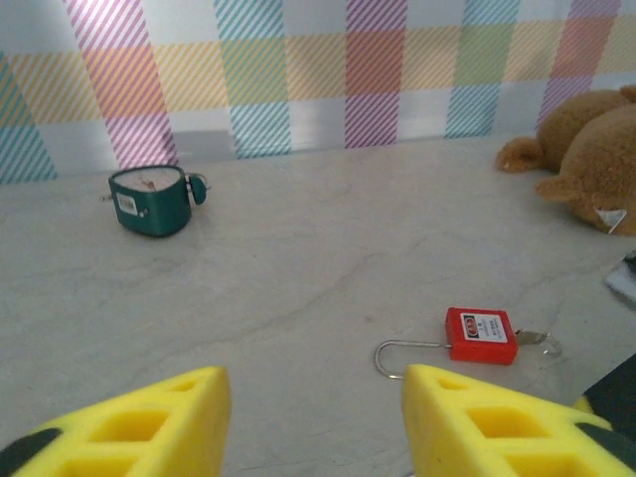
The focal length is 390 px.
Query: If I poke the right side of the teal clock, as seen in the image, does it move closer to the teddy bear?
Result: no
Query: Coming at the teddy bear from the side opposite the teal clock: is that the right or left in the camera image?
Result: right
